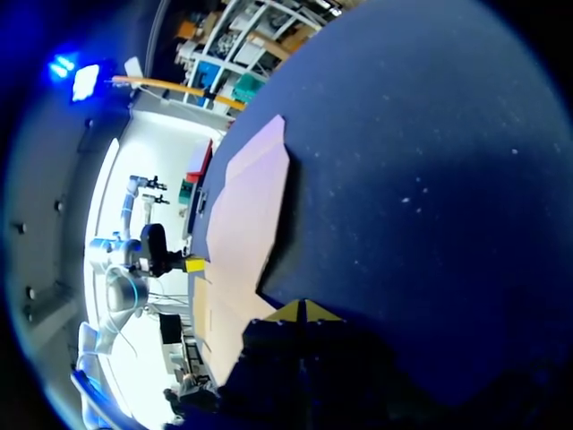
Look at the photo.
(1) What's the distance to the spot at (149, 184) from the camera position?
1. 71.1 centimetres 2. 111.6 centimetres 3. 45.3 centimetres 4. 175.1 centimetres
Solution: 2
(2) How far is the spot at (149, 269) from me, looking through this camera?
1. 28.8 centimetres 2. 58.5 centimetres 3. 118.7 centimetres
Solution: 1
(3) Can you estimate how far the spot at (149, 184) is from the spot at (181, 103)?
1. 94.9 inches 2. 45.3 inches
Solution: 1
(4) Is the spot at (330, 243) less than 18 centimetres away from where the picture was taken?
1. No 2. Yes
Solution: 2
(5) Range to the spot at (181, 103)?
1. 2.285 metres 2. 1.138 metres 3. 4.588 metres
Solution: 1
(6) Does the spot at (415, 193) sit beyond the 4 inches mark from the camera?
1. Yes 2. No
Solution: 2
